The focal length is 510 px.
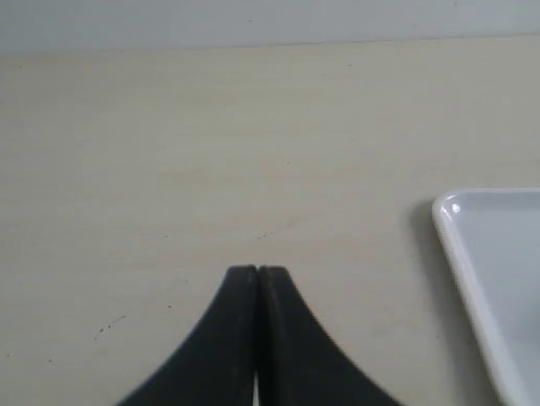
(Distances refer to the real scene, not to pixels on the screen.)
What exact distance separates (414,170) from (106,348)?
277 mm

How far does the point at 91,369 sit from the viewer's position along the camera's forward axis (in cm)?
30.3

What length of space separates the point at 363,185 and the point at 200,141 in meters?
0.160

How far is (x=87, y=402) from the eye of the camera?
288 mm

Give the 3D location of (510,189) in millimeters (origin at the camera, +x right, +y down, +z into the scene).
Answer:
(183, -11, 402)

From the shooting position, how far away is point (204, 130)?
49.9 centimetres

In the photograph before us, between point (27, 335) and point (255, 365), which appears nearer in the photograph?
point (255, 365)

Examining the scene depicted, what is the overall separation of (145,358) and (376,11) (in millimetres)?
500

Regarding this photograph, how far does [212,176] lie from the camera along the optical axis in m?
0.440

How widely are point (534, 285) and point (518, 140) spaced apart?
0.178 meters

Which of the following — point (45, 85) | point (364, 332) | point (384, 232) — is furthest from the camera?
point (45, 85)

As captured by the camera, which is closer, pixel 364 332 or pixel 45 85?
pixel 364 332

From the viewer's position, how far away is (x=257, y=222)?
0.394 metres

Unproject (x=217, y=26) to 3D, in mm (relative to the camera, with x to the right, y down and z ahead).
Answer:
(-65, -220, 630)

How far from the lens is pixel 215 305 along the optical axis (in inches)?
3.80

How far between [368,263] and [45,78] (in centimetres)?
45.2

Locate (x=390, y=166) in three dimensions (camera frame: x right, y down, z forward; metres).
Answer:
(0.103, -0.032, 0.445)

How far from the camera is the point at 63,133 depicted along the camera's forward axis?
1.643 ft

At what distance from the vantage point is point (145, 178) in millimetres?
440

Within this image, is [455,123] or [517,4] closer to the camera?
[455,123]

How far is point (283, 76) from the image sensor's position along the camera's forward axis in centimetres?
58.7

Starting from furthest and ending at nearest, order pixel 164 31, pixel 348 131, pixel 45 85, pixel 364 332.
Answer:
1. pixel 164 31
2. pixel 45 85
3. pixel 348 131
4. pixel 364 332

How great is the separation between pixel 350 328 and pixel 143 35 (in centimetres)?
47.3
